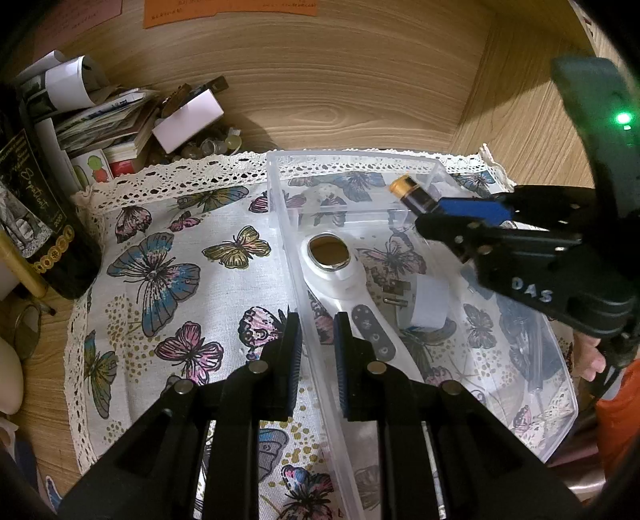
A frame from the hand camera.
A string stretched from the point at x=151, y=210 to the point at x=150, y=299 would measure 93 mm.
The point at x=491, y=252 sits 89 mm from the camera.
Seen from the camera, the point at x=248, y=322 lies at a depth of 162 mm.
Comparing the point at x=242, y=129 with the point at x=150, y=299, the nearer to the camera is the point at x=150, y=299.
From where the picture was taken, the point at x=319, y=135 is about 336 mm away.
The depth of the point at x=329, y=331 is 167 mm.
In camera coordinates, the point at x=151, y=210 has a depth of 195 mm.
